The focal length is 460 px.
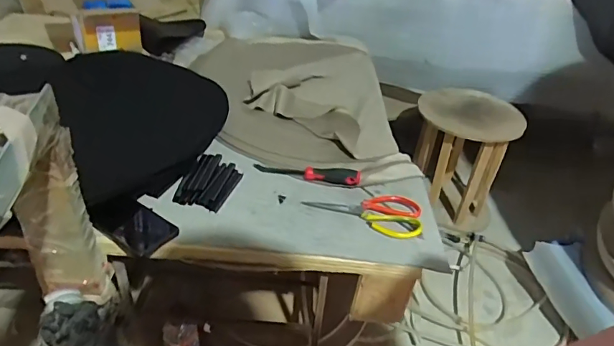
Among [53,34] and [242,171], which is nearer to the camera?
[242,171]

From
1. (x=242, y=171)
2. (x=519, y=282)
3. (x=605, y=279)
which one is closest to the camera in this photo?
(x=242, y=171)

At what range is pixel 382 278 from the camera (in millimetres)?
718

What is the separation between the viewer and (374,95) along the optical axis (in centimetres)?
125.0

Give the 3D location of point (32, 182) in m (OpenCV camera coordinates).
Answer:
(-0.301, 0.011, 0.509)

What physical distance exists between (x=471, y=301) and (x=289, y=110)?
73.1cm

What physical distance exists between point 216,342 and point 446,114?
86.4 centimetres

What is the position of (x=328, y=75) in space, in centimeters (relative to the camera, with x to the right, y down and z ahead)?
(5.6, -25.3, 119.7)

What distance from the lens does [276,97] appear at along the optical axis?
1.045m

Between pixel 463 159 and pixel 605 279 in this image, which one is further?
pixel 463 159

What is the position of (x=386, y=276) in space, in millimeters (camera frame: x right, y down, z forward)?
(123, 159, 714)

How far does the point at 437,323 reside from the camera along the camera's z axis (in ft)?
3.909

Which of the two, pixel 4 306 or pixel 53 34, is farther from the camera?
pixel 53 34

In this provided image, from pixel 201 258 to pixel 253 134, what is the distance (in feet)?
1.104

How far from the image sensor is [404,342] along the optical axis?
115.0 centimetres

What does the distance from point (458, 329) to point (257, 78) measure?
0.812m

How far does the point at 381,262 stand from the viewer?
70.5cm

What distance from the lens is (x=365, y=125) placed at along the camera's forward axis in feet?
4.012

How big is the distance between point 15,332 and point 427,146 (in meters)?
1.180

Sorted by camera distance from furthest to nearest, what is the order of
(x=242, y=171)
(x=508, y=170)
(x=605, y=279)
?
(x=508, y=170) → (x=605, y=279) → (x=242, y=171)

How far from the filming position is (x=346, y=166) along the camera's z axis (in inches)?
35.78

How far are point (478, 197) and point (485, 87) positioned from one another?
42.9 cm

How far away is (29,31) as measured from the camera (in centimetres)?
142.9
